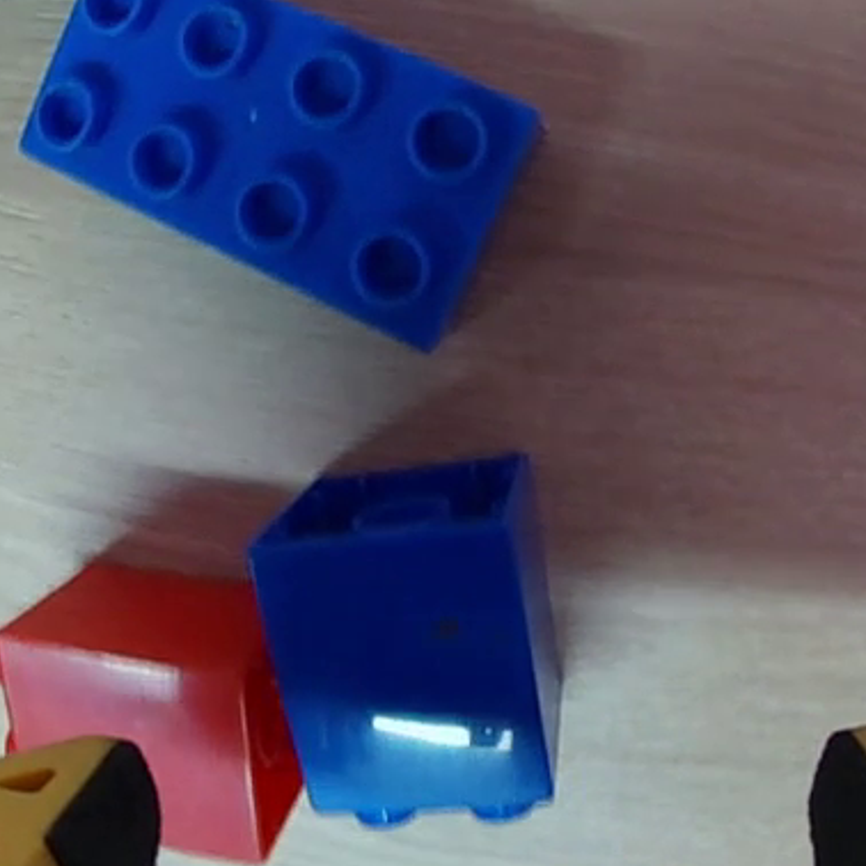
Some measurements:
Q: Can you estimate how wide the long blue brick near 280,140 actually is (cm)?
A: 3.1
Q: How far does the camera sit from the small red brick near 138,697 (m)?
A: 0.113
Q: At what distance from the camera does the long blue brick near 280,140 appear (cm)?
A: 11.5
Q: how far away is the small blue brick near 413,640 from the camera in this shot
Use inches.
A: 4.2
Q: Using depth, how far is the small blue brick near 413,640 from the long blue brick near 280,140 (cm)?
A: 6.1
